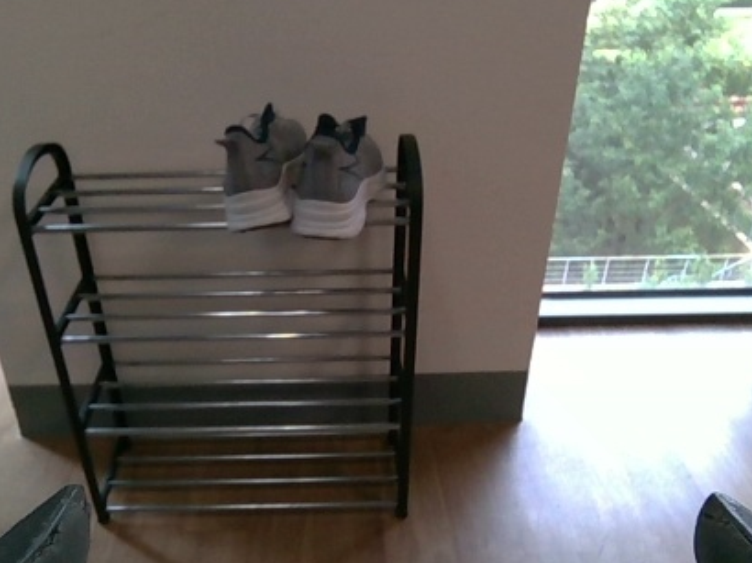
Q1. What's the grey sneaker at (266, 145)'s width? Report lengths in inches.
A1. 3.5

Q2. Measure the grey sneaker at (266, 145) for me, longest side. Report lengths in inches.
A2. 5.2

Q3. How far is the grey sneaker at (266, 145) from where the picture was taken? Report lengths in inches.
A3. 33.0

